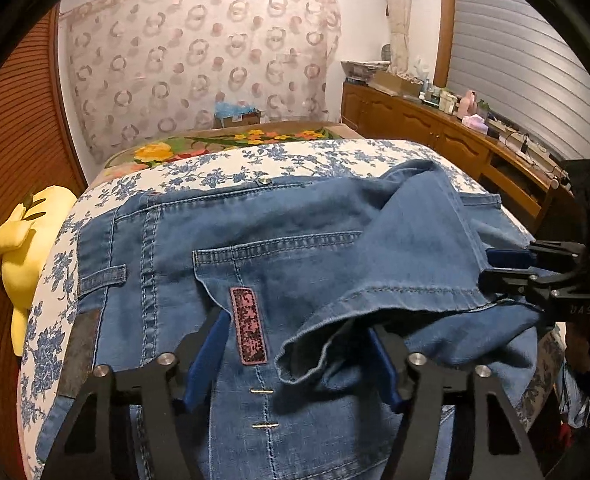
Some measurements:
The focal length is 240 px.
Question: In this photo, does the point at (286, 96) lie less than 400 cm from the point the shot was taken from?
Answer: Yes

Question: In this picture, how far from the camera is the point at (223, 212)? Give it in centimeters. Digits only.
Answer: 15.8

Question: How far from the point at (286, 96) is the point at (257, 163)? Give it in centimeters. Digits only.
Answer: 180.1

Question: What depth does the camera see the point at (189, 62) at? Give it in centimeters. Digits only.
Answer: 129.5

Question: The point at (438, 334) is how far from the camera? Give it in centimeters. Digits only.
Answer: 10.0

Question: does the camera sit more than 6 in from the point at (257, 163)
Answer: Yes

